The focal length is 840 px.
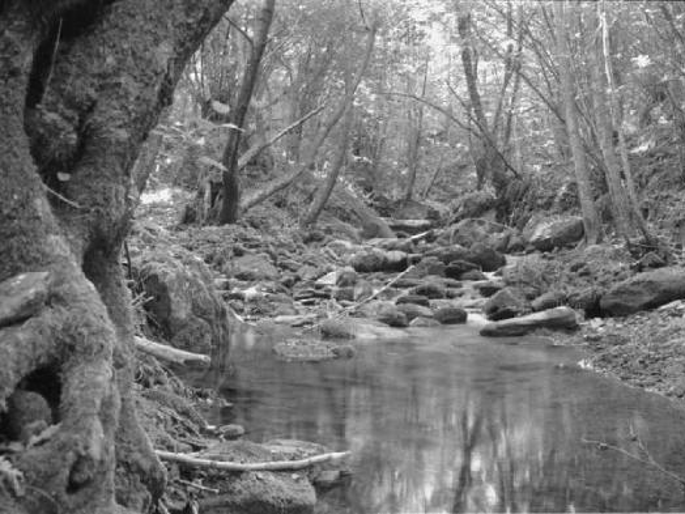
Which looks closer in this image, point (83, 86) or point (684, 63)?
point (83, 86)

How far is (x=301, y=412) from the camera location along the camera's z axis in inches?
292

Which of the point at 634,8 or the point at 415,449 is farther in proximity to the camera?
the point at 634,8

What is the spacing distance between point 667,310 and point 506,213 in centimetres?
1269

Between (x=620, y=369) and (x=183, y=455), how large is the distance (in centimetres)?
649

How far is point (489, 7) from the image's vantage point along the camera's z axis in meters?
23.9

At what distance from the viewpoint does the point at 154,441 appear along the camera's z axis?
14.9ft

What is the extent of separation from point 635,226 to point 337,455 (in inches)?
490

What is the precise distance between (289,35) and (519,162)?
841 cm

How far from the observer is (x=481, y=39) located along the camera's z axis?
79.4 ft

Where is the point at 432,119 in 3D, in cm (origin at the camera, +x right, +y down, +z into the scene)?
(388, -594, 3608)

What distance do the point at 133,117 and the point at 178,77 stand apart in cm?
40

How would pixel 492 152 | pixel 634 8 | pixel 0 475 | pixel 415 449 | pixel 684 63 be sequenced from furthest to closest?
1. pixel 492 152
2. pixel 684 63
3. pixel 634 8
4. pixel 415 449
5. pixel 0 475

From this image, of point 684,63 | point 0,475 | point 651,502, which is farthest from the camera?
point 684,63

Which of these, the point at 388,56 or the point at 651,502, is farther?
the point at 388,56

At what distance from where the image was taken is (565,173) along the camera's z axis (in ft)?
73.6

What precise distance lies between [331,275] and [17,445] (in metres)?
14.1

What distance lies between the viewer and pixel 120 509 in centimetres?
308

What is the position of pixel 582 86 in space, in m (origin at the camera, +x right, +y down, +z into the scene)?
(5.06, -3.59, 17.53)

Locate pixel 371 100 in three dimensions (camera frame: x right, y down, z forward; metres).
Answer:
(0.99, -5.27, 28.06)

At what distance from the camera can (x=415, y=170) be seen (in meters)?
32.3

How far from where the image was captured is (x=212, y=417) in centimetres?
697

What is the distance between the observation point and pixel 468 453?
6.31 meters
